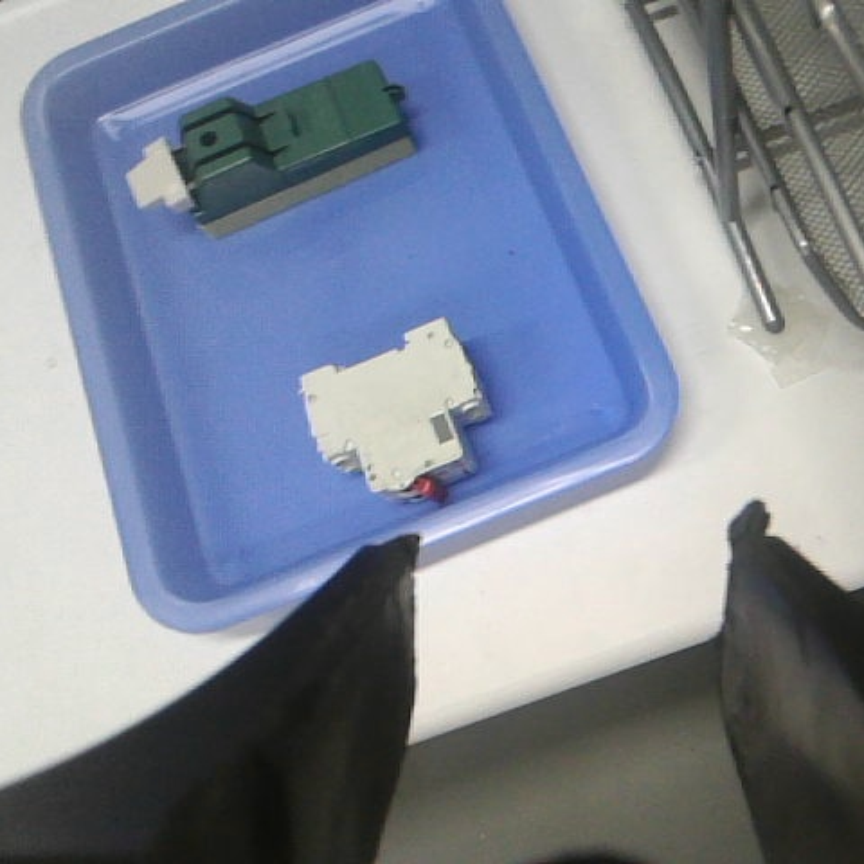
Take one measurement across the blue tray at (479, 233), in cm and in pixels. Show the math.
Actual span ≈ 25.6 cm
Edge pixels: (79, 355), (589, 189)
Apparent span = √((589 − 79)² + (355 − 189)²) = 536 px
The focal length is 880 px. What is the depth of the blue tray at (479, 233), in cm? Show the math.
Depth = focal length × actual span / apparent span = 880 × 25.6 / 536 = 42.0 cm
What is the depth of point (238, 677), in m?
0.082
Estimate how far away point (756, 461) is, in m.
0.406
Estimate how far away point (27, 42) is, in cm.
51.7
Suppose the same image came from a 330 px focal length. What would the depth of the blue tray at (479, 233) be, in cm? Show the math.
Depth = focal length × actual span / apparent span = 330 × 25.6 / 536 = 15.8 cm
